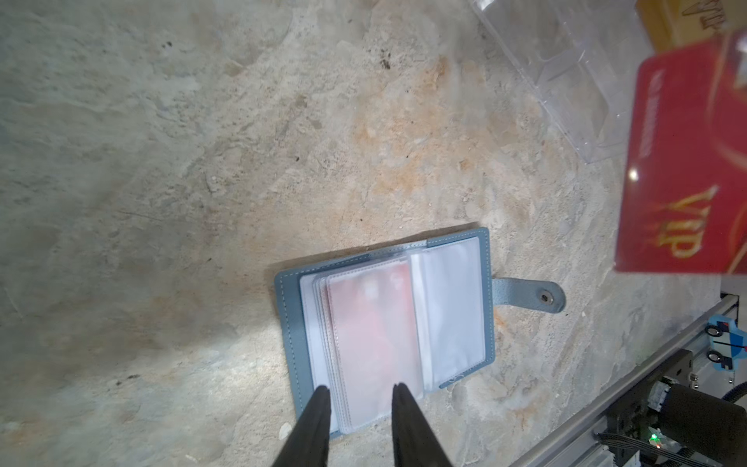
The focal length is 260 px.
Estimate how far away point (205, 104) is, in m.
0.127
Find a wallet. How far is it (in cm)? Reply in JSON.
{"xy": [387, 313], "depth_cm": 16.1}
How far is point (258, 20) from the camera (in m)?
0.133
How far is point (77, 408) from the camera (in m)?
0.116
